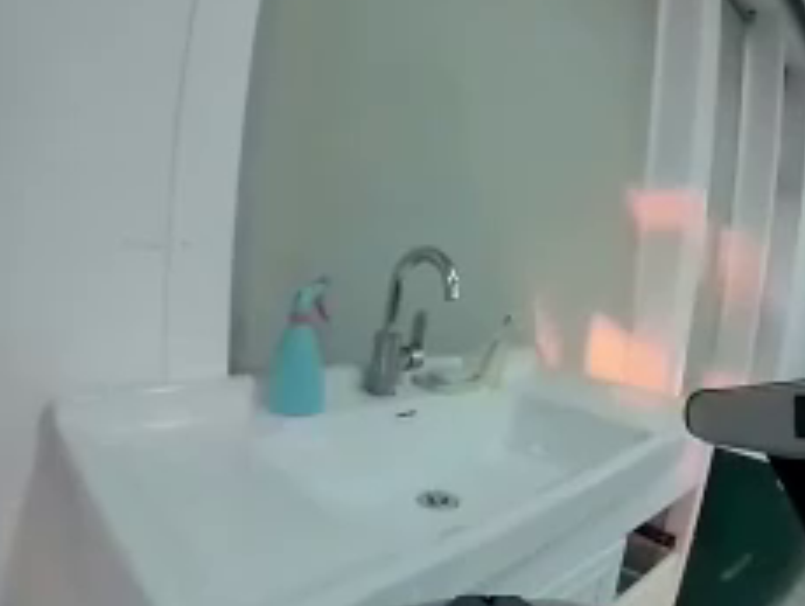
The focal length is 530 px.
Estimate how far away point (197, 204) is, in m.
0.672
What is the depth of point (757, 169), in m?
2.646
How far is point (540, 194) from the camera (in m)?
1.496
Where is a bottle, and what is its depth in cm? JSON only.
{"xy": [295, 376], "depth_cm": 72.9}
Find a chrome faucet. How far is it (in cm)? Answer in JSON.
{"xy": [390, 359], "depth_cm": 89.3}
